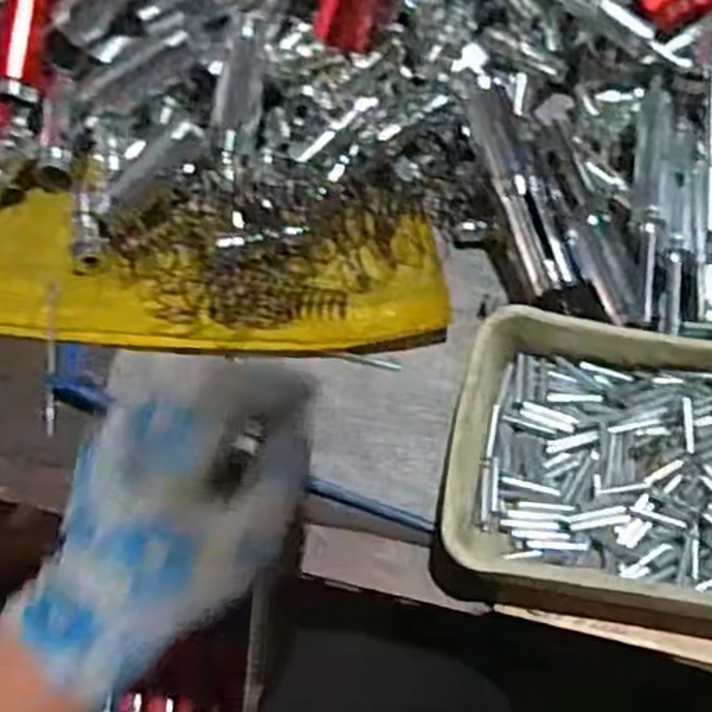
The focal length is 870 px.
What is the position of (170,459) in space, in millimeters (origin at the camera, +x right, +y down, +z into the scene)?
(-67, 39, 325)

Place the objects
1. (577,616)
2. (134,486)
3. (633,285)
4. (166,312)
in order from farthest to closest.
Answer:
1. (166,312)
2. (633,285)
3. (577,616)
4. (134,486)

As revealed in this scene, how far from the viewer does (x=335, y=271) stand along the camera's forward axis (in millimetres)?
499

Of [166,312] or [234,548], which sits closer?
[234,548]

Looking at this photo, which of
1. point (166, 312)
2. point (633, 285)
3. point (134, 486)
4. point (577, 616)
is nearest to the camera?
point (134, 486)

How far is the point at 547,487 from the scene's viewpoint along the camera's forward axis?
0.424 metres

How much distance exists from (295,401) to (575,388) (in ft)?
0.539

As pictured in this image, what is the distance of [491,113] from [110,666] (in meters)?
0.333

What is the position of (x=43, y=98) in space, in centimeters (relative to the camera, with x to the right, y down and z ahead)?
(-17.7, -14.4, 55.7)

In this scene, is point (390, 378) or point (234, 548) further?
point (390, 378)

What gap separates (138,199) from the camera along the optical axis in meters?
0.502

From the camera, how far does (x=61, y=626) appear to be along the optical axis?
0.327 metres

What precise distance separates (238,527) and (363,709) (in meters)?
0.234

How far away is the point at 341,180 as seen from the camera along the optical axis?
1.668 ft

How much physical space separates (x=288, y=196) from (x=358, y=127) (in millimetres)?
54

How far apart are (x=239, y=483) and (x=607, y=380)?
210 millimetres

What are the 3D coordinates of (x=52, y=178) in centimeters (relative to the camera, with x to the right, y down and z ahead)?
(-16.9, -9.6, 53.8)

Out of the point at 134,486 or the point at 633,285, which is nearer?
the point at 134,486

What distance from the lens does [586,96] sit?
1.738 ft

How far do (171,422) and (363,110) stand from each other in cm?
24.6

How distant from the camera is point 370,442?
0.451m

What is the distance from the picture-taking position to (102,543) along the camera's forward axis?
32.3cm

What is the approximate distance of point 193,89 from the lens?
1.761ft
